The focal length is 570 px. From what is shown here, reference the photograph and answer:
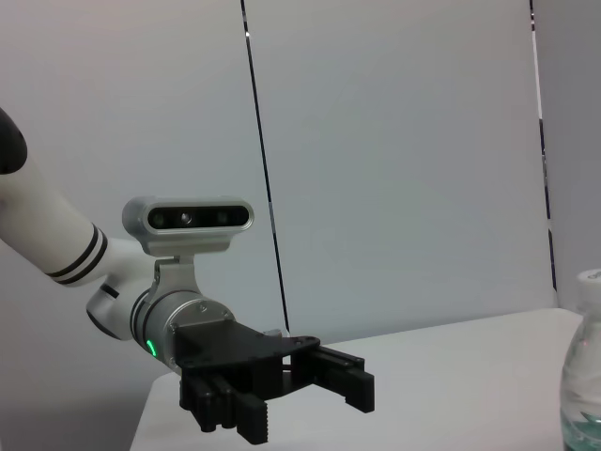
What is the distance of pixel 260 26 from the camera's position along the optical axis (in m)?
0.782

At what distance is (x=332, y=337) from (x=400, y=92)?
0.367m

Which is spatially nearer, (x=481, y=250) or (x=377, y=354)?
(x=377, y=354)

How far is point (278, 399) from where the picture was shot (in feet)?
2.109

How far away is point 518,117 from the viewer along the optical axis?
0.824 meters

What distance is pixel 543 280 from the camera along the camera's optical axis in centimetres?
85.3

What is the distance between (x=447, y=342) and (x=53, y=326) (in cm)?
52.9

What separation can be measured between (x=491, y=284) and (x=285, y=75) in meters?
0.426

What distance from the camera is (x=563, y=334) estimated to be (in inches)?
29.00

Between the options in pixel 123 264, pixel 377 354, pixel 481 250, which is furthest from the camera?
pixel 481 250

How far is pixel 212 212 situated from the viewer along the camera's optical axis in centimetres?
39.3

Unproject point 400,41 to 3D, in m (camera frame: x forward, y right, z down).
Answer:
(0.799, 0.131, -0.259)

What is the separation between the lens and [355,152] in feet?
2.656

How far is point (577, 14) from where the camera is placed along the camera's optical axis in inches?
28.31

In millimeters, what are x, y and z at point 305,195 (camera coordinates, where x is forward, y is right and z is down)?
(810, -2, -44)

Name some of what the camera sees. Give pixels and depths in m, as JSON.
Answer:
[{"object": "bottle", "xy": [583, 375], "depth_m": 0.312}]

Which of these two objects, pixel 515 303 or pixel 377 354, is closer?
pixel 377 354

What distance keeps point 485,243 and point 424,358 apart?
22.2 cm
